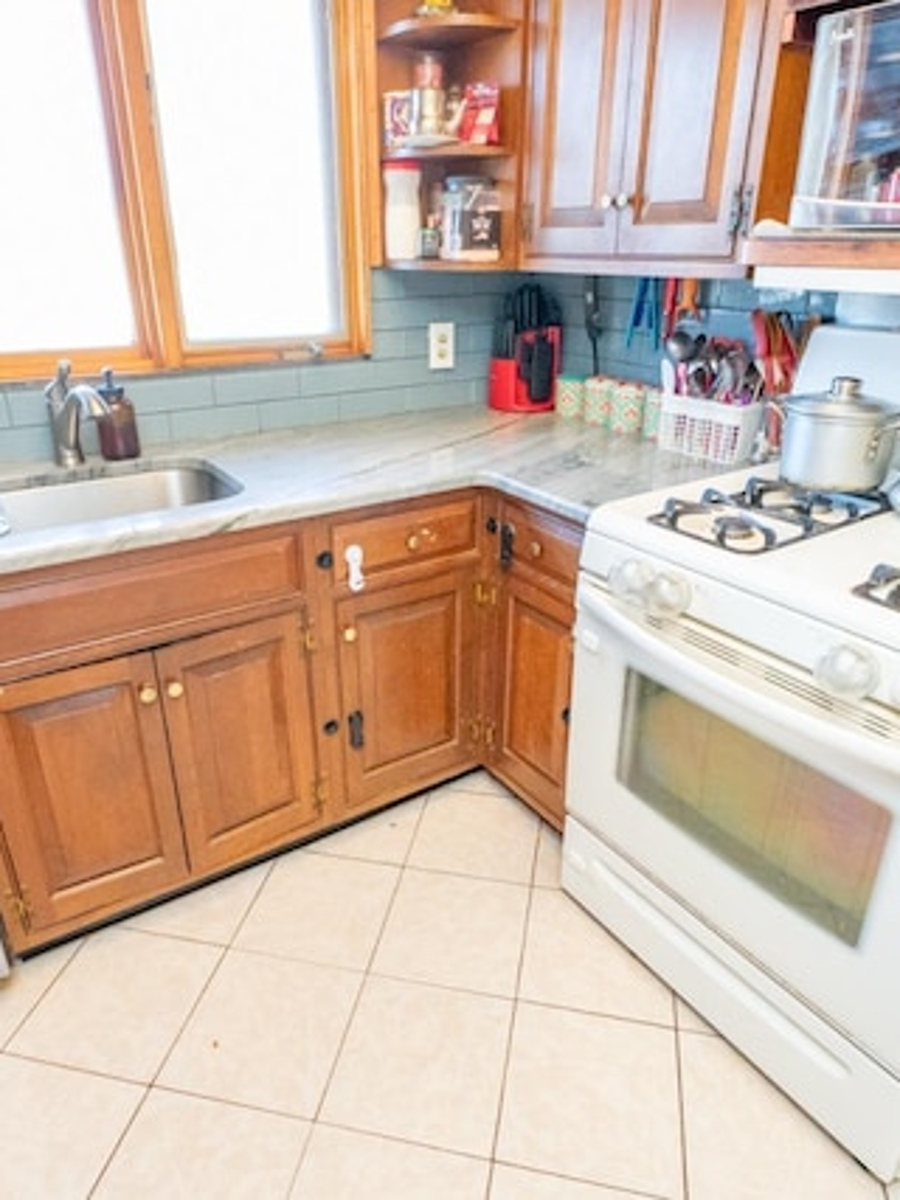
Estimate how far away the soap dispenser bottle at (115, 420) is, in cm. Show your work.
Edges: (108, 368), (122, 461)
True size ~ 21.1 cm
Size in the image = sqrt((122 - 108)**2 + (461 - 368)**2) = 94 px
Focal length ~ 800 px
Depth = focal length * true size / size in the image = 800 * 21.1 / 94 = 179.6 cm
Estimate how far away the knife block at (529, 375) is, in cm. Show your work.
Edges: (529, 328), (529, 414)
True size ~ 24.2 cm
Size in the image = 414 - 328 = 86 px
Depth = focal length * true size / size in the image = 800 * 24.2 / 86 = 225.1 cm
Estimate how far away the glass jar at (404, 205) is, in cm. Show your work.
Edges: (402, 160), (401, 263)
True size ~ 26.1 cm
Size in the image = sqrt((402 - 401)**2 + (263 - 160)**2) = 103 px
Depth = focal length * true size / size in the image = 800 * 26.1 / 103 = 202.7 cm
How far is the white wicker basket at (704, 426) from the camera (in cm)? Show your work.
Edges: (657, 426), (764, 437)
True size ~ 23.3 cm
Size in the image = sqrt((764 - 657)**2 + (437 - 426)**2) = 108 px
Depth = focal length * true size / size in the image = 800 * 23.3 / 108 = 172.6 cm
